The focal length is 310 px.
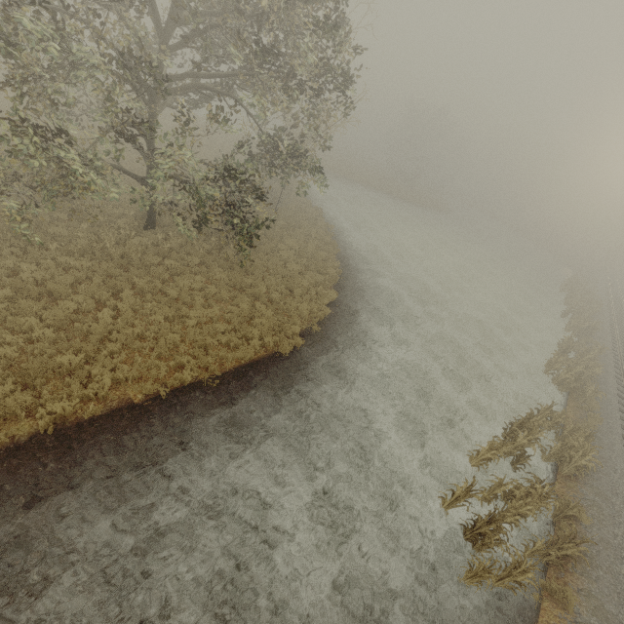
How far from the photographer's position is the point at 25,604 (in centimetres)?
560

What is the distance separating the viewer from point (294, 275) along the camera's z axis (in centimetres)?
1698

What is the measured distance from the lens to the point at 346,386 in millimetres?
12641

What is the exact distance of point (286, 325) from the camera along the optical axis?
13.5m

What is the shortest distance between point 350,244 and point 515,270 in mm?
25809

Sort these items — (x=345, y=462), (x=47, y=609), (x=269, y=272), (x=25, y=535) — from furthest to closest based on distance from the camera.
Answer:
(x=269, y=272) → (x=345, y=462) → (x=25, y=535) → (x=47, y=609)

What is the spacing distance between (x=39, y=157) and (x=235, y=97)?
26.1 ft

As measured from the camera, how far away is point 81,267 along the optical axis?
11945 millimetres

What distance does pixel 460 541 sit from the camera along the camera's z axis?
9.41 metres

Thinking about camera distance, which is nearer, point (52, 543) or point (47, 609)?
point (47, 609)

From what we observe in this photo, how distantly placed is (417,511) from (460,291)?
2057 centimetres

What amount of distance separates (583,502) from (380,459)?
8.12 meters

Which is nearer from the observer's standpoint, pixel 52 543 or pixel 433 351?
pixel 52 543

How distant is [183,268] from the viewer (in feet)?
45.4

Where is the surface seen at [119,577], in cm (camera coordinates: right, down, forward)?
(-388, 535, 628)

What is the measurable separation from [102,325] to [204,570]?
7.40 metres

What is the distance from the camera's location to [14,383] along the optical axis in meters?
8.20

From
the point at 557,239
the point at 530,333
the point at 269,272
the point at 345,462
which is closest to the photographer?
the point at 345,462

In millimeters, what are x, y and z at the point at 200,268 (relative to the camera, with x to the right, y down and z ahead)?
(-5230, -2033, 14617)

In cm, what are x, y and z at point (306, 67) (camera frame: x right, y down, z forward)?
(-18, -834, 1065)

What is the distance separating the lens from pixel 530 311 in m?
28.7

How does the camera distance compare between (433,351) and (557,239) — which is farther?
(557,239)
